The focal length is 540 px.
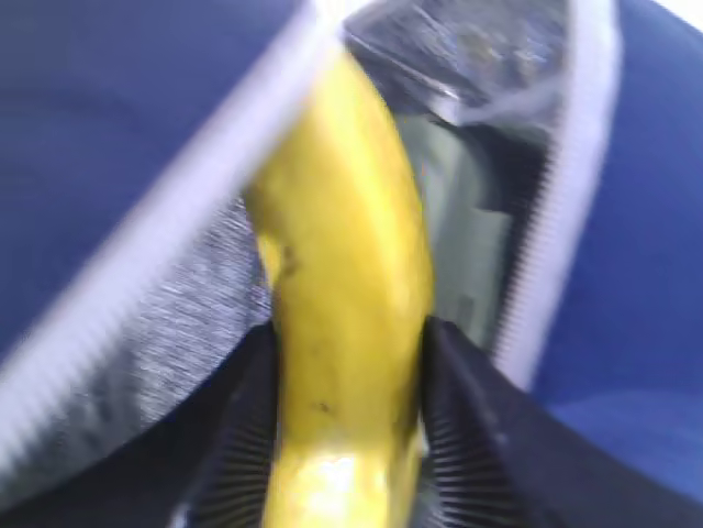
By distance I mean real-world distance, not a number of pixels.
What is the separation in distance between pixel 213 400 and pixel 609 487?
0.056 meters

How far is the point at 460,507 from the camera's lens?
0.091 meters

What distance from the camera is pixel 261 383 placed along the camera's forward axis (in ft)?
0.325

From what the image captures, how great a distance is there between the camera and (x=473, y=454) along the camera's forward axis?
0.081 m

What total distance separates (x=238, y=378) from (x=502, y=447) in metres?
0.044

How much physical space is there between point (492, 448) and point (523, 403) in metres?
0.014

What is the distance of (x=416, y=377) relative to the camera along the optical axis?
113mm

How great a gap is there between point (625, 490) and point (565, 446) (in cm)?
1.1

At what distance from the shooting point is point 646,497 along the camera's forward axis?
0.060m

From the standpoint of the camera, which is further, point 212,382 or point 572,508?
point 212,382

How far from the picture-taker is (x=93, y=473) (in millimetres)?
67

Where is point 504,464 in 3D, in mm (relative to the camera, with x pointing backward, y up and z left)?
(-68, -28, -19)

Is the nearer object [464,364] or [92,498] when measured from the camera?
[92,498]

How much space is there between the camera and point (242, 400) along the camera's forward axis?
0.285 ft

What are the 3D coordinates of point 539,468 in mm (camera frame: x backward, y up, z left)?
(-67, -28, -23)

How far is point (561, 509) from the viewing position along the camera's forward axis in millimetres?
58

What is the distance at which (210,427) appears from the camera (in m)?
0.078

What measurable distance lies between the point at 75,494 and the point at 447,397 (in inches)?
2.38

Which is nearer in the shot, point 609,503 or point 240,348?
point 609,503

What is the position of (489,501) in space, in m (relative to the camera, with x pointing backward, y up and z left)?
(-0.073, -0.034, -0.018)
